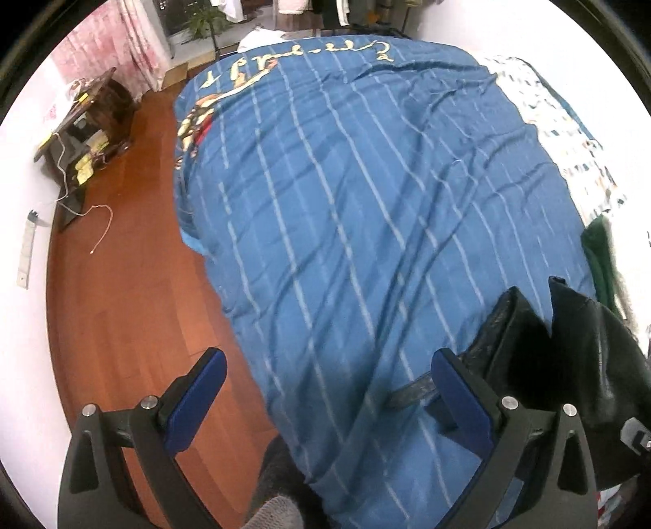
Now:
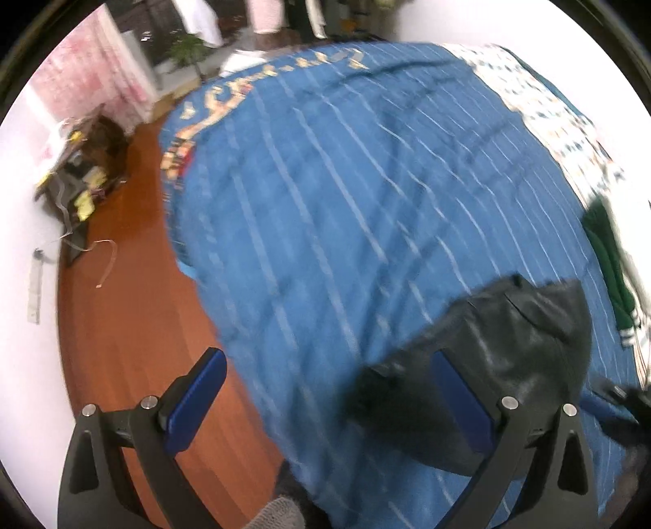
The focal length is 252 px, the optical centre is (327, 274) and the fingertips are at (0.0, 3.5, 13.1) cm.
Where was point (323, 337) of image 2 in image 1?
[340, 317]
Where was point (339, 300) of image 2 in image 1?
[357, 281]
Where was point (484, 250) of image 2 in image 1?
[493, 251]
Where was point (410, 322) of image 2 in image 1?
[422, 311]
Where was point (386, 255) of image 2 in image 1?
[405, 244]
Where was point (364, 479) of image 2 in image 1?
[367, 463]
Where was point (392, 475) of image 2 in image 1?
[394, 459]
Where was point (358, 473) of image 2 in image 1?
[362, 457]
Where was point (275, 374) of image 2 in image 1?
[287, 353]
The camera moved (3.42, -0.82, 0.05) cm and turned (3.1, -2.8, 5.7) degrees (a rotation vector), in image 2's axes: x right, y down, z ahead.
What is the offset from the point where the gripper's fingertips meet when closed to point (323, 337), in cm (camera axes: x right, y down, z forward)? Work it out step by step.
Match in image 1: (340, 317)
Lens distortion: small
Corrected for the turn = (340, 317) rotated by (-3.1, 2.8, -5.7) degrees = (358, 329)
Shift in x = 358 - 323 = 35 px
Pixels from centre = 358 - 327 = 31 px
Depth = (focal length * move right - pixels from centre * move ahead) / shift = (252 * 3.42 - 31 * 0.05) / 35 = (861.84 - 1.55) / 35 = 860.29 / 35 = 24.6 cm
Right of the camera ≈ -0.4 cm
Down from the camera ≈ 6.3 cm
Offset = (right, down, depth) - fingertips = (-0.4, 6.3, 24.6) - (0.0, 3.5, 13.1) = (-0.4, 2.8, 11.5) cm
Would the fingertips close on that exact spot? no
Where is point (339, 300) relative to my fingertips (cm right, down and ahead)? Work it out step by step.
Match in image 1: (357, 281)
Lens distortion: small
Corrected for the turn = (357, 281) rotated by (-3.1, 2.8, -5.7) degrees = (371, 291)
Shift in x = 371 - 339 = 32 px
Pixels from centre = 371 - 327 = 44 px
Depth = (focal length * move right - pixels from centre * move ahead) / shift = (252 * 3.42 - 44 * 0.05) / 32 = (861.84 - 2.2) / 32 = 859.64 / 32 = 26.9 cm
Right of the camera = (x - centre x) * depth / focal length = (339 - 327) * 26.9 / 252 = 1.3 cm
Down from the camera = (y - centre y) * depth / focal length = (300 - 274) * 26.9 / 252 = 2.8 cm
Offset = (right, down, depth) - fingertips = (1.3, 2.8, 26.9) - (0.0, 3.5, 13.1) = (1.3, -0.7, 13.8) cm
Would the fingertips close on that exact spot? no
